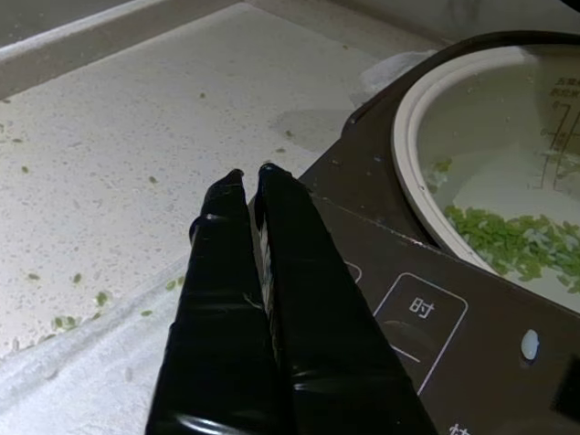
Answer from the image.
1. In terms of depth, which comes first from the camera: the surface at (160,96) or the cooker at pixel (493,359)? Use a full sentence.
Comparing how far the surface at (160,96) and the cooker at pixel (493,359) are from the camera, the nearer is the cooker at pixel (493,359).
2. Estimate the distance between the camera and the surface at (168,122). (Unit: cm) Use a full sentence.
The image puts the surface at (168,122) at a depth of 56.4 cm.
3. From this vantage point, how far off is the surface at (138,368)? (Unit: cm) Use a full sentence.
Relative to the camera, the surface at (138,368) sits at a depth of 35.3 cm.
